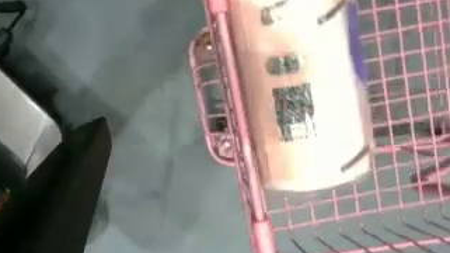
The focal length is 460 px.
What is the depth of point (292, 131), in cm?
34.3
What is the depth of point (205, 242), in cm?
108.9
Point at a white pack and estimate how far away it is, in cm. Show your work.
Location: (292, 52)
Endpoints: (234, 52), (349, 37)
Size in the image = √((349 - 234)² + (52 - 37)²) = 116 px
Physical size ≈ 8.9 cm
Distance = focal length × physical size / size in the image = 460 × 8.9 / 116 = 35.3 cm
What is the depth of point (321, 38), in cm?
33.8
